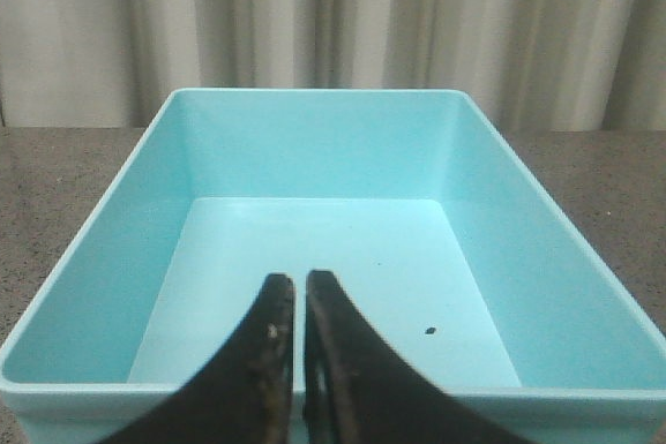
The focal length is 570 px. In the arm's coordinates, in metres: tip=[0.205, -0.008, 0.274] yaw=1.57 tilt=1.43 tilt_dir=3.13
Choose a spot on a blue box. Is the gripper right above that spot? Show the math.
Blue box: pixel (393, 189)
Spot straight below the gripper: below the image
Error right in the image ~ 0.099 m
Error up in the image ~ 0.341 m
Image right, in the arm's axes = (cos(yaw), sin(yaw)) = (cos(1.57), sin(1.57)) = (0.001, 1.000)
Image up, in the arm's axes = (-sin(yaw), cos(yaw)) = (-1.000, 0.001)
Move = error right * image right + error up * image up = 0.099 * (0.001, 1.000) + 0.341 * (-1.000, 0.001) = (-0.341, 0.099) m
New position = tip + move = (0.205, -0.008) + (-0.341, 0.099) = (-0.136, 0.091) m
Distance to move = sqrt((-0.341)**2 + 0.099**2) = 0.355 m
Lined up (within 0.02 m)? 0.355 >= 0.02, so no
